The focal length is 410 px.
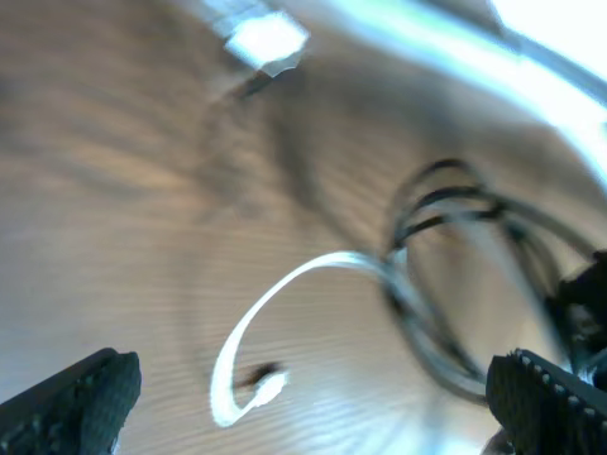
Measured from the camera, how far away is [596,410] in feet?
0.212

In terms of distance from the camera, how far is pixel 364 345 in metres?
0.365

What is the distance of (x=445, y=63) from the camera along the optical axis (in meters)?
0.444

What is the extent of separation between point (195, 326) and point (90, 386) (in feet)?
0.461

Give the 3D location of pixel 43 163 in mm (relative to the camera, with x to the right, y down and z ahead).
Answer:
(-98, -24, 157)

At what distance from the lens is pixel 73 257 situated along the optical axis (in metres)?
0.169

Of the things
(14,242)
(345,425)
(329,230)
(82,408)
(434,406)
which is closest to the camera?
(82,408)

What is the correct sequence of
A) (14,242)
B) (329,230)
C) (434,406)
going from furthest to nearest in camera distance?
(434,406)
(329,230)
(14,242)

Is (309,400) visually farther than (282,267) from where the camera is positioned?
Yes

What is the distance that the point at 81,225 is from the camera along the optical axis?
0.559 feet

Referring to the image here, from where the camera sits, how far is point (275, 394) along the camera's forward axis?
0.276 m

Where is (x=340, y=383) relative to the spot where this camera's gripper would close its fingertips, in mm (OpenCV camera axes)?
(29, 96, 246)

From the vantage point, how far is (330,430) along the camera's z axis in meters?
0.336

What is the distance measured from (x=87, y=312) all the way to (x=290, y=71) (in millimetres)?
176

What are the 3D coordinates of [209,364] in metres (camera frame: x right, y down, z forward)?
(-0.052, 0.076, 0.230)

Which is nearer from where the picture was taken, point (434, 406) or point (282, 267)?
point (282, 267)

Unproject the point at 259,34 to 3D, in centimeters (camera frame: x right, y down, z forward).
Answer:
(-2.5, -10.9, 23.3)

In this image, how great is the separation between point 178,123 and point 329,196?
131 millimetres

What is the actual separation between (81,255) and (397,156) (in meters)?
0.284

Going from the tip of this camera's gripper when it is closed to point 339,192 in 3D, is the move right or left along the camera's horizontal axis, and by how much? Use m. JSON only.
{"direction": "right", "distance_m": 0.025}

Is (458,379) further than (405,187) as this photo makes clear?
Yes

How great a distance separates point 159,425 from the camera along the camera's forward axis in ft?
0.686

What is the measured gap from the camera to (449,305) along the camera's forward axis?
530 mm

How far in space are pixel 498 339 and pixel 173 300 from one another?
73.6cm

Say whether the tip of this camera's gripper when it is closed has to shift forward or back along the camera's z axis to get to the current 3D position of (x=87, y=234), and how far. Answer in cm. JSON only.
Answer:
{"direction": "forward", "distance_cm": 7.7}

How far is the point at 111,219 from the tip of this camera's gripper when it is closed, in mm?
125

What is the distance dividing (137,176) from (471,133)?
0.463 m
